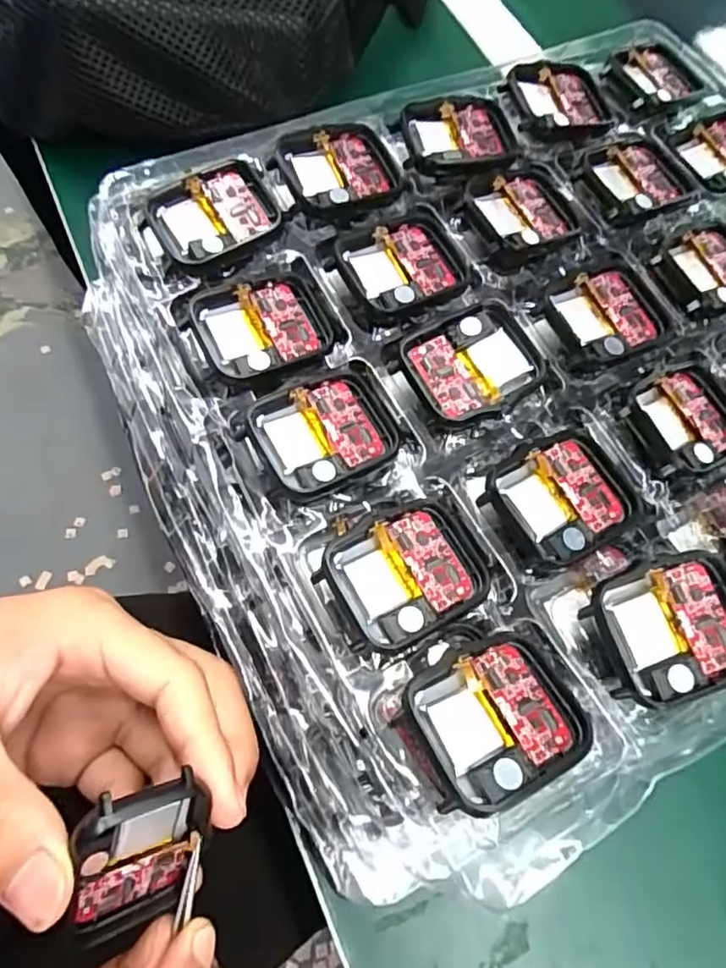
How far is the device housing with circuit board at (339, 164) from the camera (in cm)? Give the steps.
Edge pixels: (281, 170), (398, 170)
True span ≈ 4.5 cm
Span in pixels = 398 - 281 = 117 px
Focal length ≈ 600 px
Depth = focal length × true span / span in pixels = 600 × 4.5 / 117 = 23.1 cm
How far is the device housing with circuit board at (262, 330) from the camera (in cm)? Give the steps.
Edge pixels: (202, 349), (323, 309)
True span ≈ 4.4 cm
Span in pixels = √((323 - 202)² + (349 - 309)²) = 127 px
Depth = focal length × true span / span in pixels = 600 × 4.4 / 127 = 20.8 cm
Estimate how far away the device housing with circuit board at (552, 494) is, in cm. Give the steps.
Edge pixels: (504, 542), (619, 475)
True span ≈ 4.2 cm
Span in pixels = √((619 - 504)² + (542 - 475)²) = 133 px
Depth = focal length × true span / span in pixels = 600 × 4.2 / 133 = 18.9 cm
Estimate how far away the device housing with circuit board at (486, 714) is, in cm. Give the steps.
Edge pixels: (423, 774), (568, 691)
True span ≈ 4.4 cm
Span in pixels = √((568 - 423)² + (774 - 691)²) = 167 px
Depth = focal length × true span / span in pixels = 600 × 4.4 / 167 = 15.8 cm
